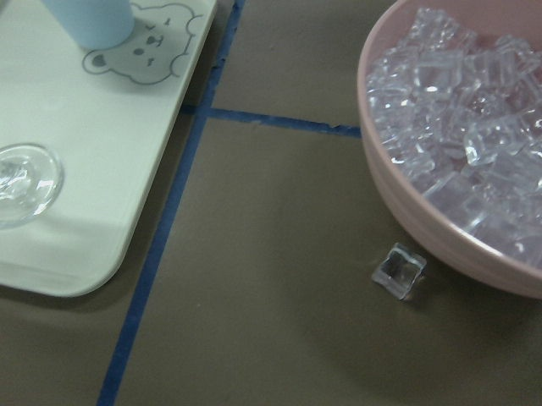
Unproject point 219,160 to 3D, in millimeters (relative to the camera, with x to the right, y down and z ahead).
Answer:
(-38, -34, 293)

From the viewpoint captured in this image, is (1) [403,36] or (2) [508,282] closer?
(2) [508,282]

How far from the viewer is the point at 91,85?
326 millimetres

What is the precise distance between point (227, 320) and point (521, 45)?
0.835 feet

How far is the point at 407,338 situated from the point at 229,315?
0.107 meters

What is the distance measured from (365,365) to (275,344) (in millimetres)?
53

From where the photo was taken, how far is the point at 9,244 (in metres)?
0.266

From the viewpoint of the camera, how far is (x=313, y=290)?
0.809ft

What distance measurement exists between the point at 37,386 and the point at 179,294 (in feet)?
0.310

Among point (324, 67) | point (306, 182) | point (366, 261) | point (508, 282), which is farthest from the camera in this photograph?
point (324, 67)

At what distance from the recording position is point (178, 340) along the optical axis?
236mm

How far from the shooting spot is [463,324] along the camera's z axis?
9.22 inches

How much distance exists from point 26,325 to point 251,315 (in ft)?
0.459

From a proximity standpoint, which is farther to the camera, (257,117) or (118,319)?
(257,117)

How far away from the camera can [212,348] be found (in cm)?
23.3

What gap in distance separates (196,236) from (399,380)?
152mm

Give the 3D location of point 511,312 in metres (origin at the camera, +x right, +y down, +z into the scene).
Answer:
(0.145, 0.065, 0.236)

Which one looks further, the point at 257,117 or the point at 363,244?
the point at 257,117

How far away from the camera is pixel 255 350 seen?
232 millimetres

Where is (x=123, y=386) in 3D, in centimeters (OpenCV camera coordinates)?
(-8.5, 10.4, 22.6)

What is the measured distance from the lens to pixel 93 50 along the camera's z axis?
34.4 centimetres

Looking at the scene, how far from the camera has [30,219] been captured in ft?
0.898

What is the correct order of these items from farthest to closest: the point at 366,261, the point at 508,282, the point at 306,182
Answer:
the point at 306,182, the point at 366,261, the point at 508,282
